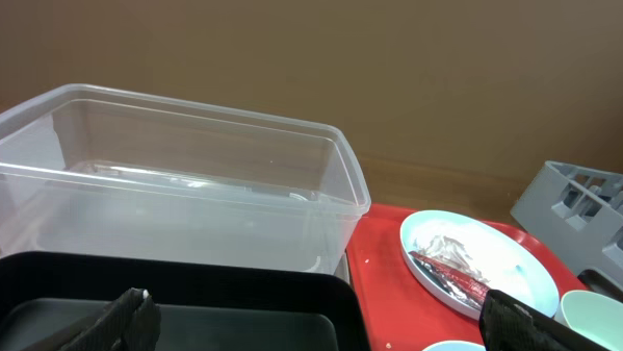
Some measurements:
* **the plate seen at (502,255) forward distance from tips along the gripper's axis:** 28.8 cm.
* **the plate seen at (502,255) L/R of the jaws:** Right.
* **L/R of the mint green bowl seen at (593,314) w.r.t. gripper:** Right.
* **fingers to the mint green bowl seen at (593,314) forward along the approach axis:** 18.4 cm.
* **the mint green bowl seen at (593,314) vertical displacement from fingertip boresight, wrist camera:** Down by 19.7 cm.
